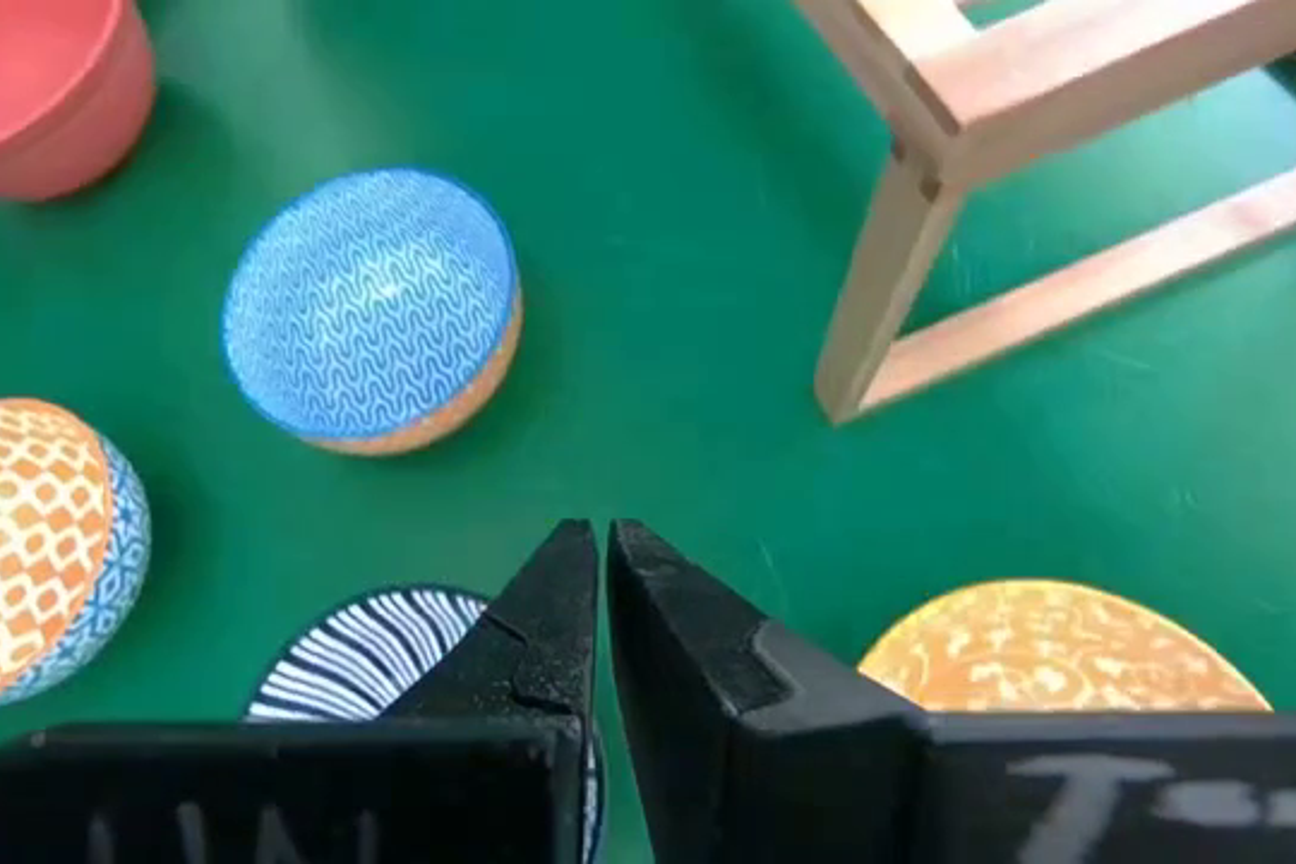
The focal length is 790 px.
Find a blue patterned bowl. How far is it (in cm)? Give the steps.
Pixel: (370, 301)
Endpoints: (224, 334), (516, 293)
Size in pixels = √((516 - 224)² + (334 - 293)²) = 295 px
Physical size ≈ 11.7 cm
Distance from the camera = focal length · physical size / size in pixels = 790 · 11.7 / 295 = 31.3 cm
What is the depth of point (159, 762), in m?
0.034
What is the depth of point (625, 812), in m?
0.269
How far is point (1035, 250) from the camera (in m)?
0.313
